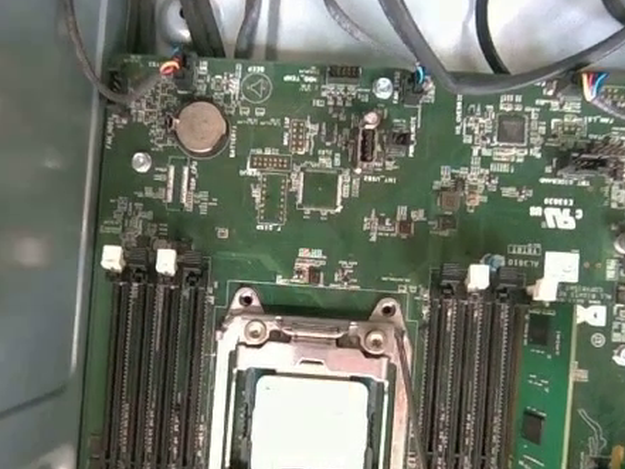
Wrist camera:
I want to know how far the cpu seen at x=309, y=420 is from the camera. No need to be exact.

Estimated at 21 cm.

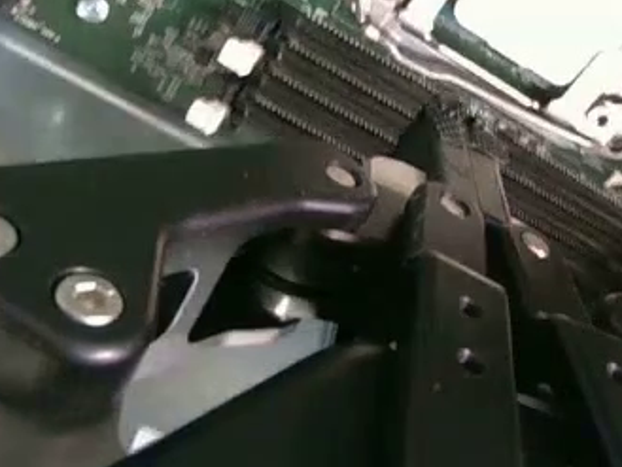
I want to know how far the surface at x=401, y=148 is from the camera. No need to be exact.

Estimated at 16 cm.

